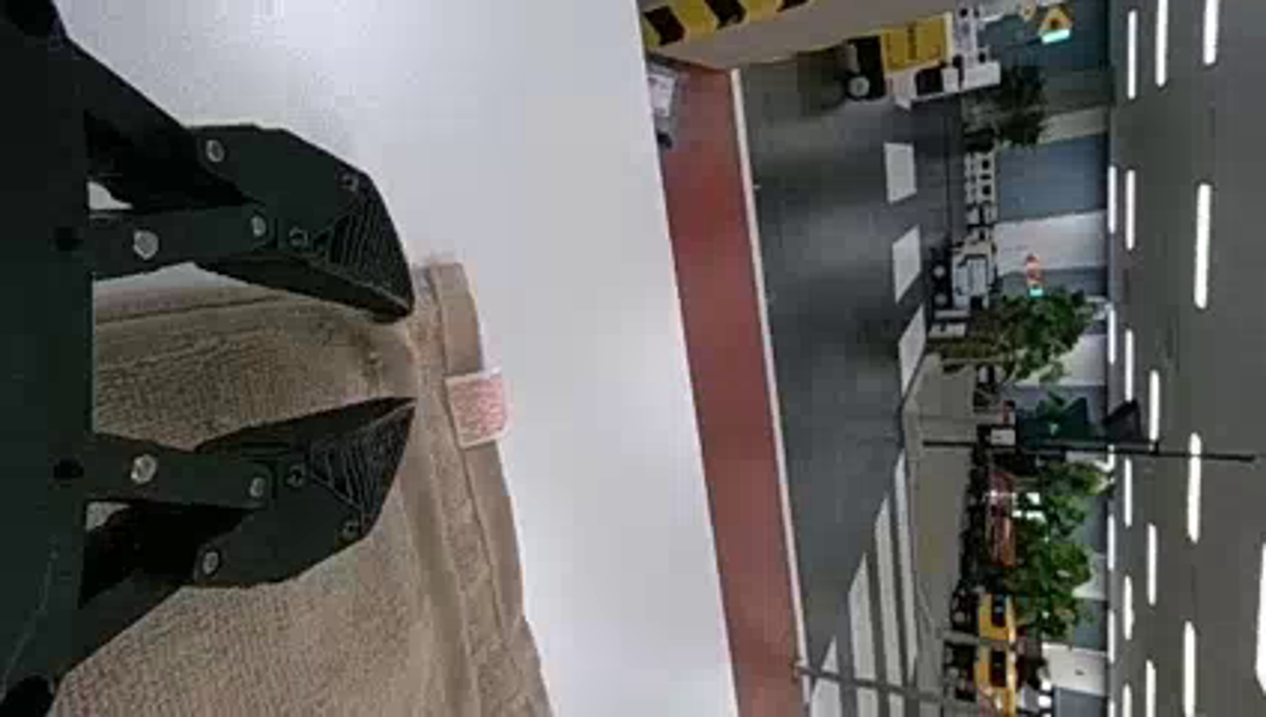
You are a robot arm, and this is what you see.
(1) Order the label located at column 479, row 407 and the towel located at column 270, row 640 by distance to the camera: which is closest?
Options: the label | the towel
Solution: the towel
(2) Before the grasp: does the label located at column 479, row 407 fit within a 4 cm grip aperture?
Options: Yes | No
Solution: Yes
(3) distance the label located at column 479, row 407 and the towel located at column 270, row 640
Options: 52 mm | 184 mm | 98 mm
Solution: 98 mm
